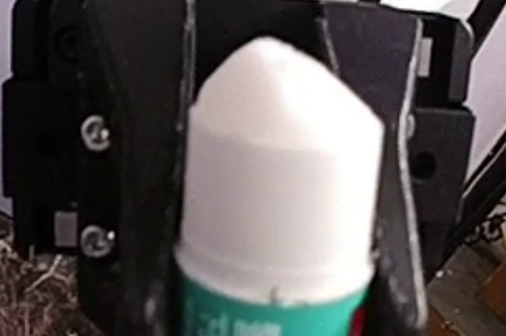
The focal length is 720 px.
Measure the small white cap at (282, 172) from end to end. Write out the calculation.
Real size ~ 2.6 cm
Edge pixels: (272, 300), (292, 49)
Apparent size = sqrt((292 - 272)**2 + (300 - 49)**2) = 252 px
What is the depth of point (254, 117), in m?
0.069
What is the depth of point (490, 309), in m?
3.450
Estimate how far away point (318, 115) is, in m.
0.068
